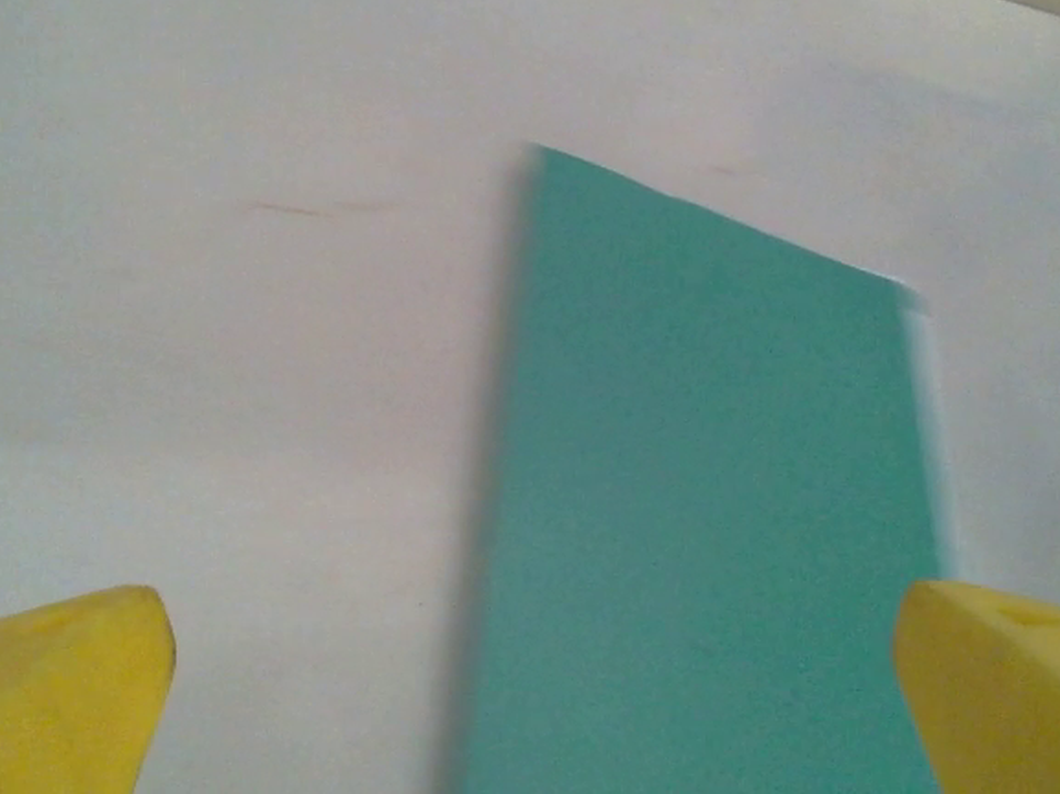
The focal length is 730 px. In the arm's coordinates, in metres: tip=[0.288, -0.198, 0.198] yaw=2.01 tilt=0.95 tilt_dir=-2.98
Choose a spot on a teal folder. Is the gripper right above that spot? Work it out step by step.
Teal folder: at (708, 537)
Going straight down, the gripper lands at: (344, 669)
Error right in the picture ≈ 0.150 m
Error up in the picture ≈ 0.054 m
Picture right, in the arm's axes = (cos(yaw), sin(yaw)) = (cos(2.01), sin(2.01)) = (-0.425, 0.905)
Picture up, in the arm's axes = (-sin(yaw), cos(yaw)) = (-0.905, -0.425)
Move = error right × picture right + error up × picture up = 0.150 × (-0.425, 0.905) + 0.054 × (-0.905, -0.425) = (-0.113, 0.113) m
Goal = tip + move = (0.288, -0.198) + (-0.113, 0.113) = (0.175, -0.085) m
Distance to move = √((-0.113)² + 0.113²) = 0.160 m
Lined up (within 0.02 m)? 0.160 ≥ 0.02, so no
